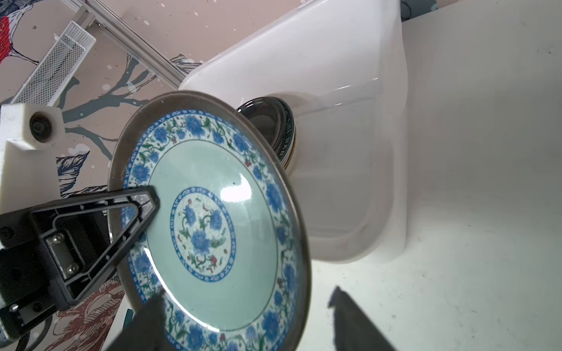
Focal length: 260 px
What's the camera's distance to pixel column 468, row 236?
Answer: Maybe 27.9 centimetres.
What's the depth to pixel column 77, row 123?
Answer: About 55.8 centimetres.
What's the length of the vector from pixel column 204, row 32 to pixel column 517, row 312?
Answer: Somewhere around 66.0 centimetres.
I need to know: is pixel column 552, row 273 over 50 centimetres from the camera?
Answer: no
